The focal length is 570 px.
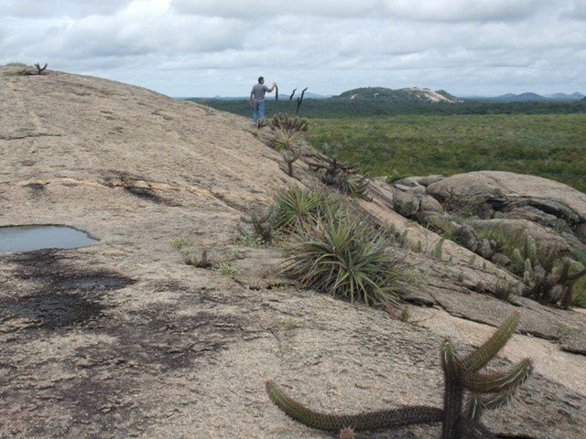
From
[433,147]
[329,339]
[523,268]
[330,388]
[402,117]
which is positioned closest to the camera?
[330,388]

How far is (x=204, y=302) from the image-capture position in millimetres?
5207

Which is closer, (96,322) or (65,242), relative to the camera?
(96,322)

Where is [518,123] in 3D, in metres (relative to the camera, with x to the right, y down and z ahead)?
(19.93, -8.45, 50.16)

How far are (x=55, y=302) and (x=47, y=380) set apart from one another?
139 cm

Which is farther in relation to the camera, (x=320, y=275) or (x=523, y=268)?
(x=523, y=268)

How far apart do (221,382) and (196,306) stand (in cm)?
132

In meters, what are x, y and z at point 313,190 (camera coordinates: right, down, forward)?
(0.36, -0.50, 9.88)

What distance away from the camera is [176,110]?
54.2 feet

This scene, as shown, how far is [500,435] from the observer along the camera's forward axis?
3.67 m

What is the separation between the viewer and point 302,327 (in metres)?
4.92

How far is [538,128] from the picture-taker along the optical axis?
44875 mm

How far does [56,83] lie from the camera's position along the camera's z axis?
16.0 metres

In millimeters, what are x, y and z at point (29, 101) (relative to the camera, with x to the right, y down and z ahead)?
(-6326, -2827, 13648)

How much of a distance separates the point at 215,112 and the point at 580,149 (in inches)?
919

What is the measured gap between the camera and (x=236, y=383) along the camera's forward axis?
152 inches

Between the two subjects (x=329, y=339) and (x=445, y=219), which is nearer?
(x=329, y=339)

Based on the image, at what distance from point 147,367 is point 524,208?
16.6 meters

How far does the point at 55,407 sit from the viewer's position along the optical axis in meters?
3.38

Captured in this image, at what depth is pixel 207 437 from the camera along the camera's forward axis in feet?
10.7

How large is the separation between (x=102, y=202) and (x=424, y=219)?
8655 millimetres

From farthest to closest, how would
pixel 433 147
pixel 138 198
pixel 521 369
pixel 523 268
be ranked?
pixel 433 147
pixel 523 268
pixel 138 198
pixel 521 369

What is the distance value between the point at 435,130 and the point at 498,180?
28.0 m
